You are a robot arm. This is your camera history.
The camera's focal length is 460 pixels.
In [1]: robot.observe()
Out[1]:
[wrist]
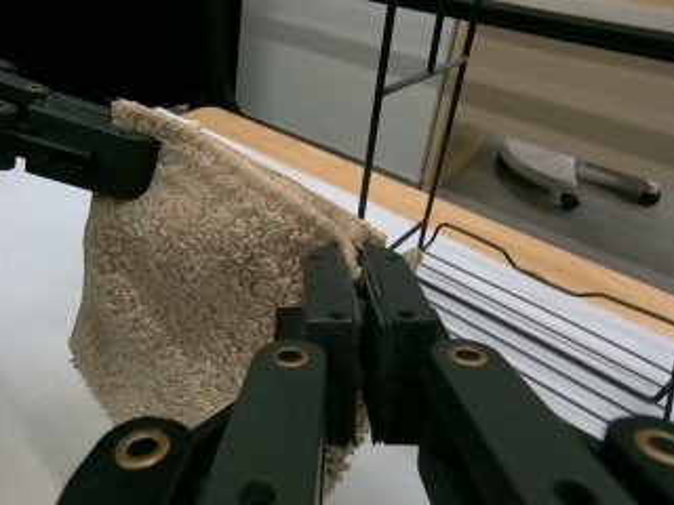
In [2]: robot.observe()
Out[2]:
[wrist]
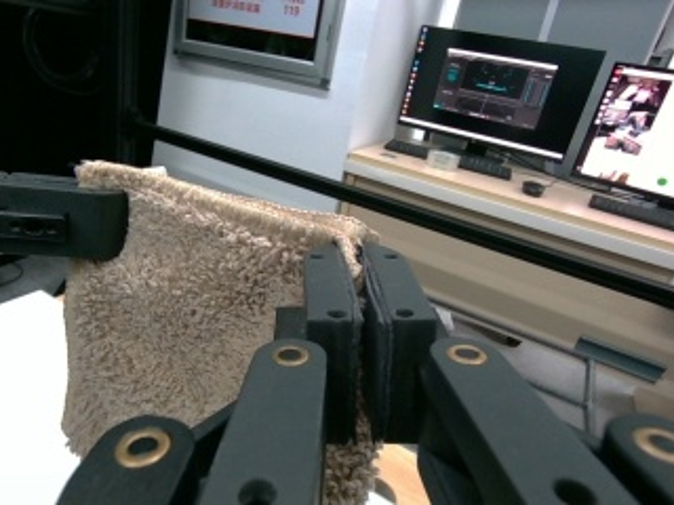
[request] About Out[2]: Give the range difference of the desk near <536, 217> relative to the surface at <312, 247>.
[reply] 1.137 m farther.
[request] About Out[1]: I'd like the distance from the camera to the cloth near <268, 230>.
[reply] 0.133 m.
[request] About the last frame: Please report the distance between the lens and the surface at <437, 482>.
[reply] Approximately 0.070 m.
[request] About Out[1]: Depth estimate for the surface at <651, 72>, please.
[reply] Estimated at 1.151 m.
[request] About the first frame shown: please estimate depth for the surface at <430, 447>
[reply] Estimated at 0.076 m.
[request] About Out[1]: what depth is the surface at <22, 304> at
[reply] It's about 0.344 m away.
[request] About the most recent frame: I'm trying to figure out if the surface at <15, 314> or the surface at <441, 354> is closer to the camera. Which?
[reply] The surface at <441, 354> is the nearer one.
